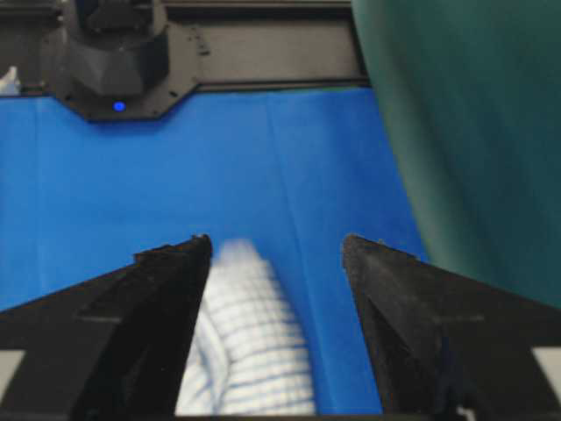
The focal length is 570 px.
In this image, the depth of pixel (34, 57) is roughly 64.2 centimeters.
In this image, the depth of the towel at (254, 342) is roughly 54.1 centimeters.
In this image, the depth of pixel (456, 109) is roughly 57.2 centimeters.
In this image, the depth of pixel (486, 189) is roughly 53.6 centimeters.
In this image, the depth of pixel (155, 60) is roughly 61.0 centimeters.
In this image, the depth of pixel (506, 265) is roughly 51.6 centimeters.
